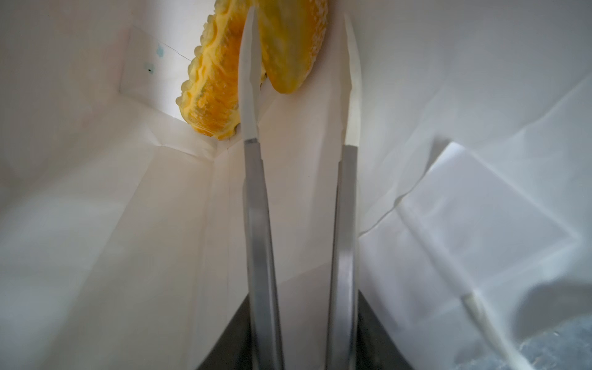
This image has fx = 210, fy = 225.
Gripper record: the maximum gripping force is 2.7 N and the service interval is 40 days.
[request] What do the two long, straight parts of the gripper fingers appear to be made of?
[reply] They appear to be made of grey metal.
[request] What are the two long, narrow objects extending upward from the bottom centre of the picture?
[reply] The fingers of a gripper.
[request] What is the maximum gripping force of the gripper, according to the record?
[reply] The maximum gripping force of the gripper is 2.7 N.
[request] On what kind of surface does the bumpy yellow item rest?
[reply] The bumpy yellow item rests on a white, sheet-like surface.
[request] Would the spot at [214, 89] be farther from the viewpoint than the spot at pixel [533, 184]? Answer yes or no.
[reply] yes
